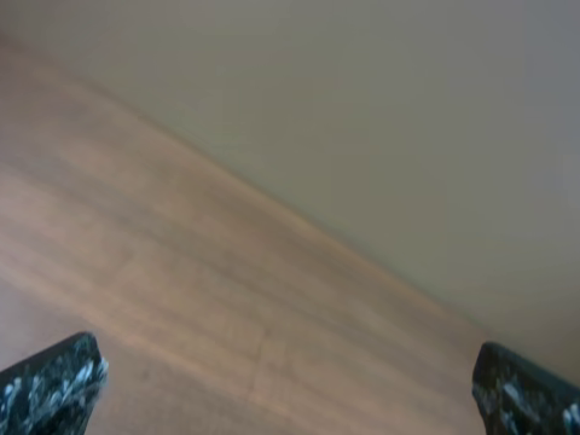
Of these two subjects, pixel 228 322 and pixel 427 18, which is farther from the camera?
pixel 427 18

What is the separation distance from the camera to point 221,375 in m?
0.358

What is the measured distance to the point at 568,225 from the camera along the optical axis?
2.137 feet

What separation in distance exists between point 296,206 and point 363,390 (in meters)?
0.335

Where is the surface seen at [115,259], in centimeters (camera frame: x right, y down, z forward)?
(-17.3, 4.1, 38.7)

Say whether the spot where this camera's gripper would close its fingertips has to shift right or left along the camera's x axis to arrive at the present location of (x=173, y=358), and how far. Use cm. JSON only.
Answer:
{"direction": "left", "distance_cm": 10.2}

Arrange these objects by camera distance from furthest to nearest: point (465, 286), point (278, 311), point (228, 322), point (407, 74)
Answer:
point (465, 286) → point (407, 74) → point (278, 311) → point (228, 322)

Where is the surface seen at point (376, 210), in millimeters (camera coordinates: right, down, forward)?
(150, -11, 680)

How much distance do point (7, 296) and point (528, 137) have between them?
2.218 feet

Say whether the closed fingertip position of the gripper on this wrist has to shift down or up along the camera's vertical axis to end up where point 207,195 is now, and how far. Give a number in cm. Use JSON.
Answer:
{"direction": "up", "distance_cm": 6.6}

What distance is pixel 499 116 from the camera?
58.2cm

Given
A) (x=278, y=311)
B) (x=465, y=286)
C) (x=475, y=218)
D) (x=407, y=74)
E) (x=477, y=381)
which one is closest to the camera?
(x=477, y=381)

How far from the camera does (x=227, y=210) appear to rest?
1.866 ft

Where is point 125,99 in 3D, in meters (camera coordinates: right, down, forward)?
(-0.267, -0.191, 0.634)

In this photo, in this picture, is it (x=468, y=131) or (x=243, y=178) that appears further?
(x=243, y=178)

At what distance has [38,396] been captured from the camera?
72 mm

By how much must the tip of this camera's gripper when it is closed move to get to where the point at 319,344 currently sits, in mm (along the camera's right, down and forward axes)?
(35, 117, 369)

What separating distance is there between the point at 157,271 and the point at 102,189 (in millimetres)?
127

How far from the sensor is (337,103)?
602 mm

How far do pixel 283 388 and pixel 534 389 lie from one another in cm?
34.6

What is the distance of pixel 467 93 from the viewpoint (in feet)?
1.879

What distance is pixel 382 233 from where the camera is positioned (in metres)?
0.700

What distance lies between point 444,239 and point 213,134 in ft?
1.441

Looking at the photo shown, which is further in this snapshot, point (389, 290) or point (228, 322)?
point (389, 290)

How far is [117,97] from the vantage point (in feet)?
2.073

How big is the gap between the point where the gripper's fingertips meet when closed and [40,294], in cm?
30.2

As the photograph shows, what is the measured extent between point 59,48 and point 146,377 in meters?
0.544
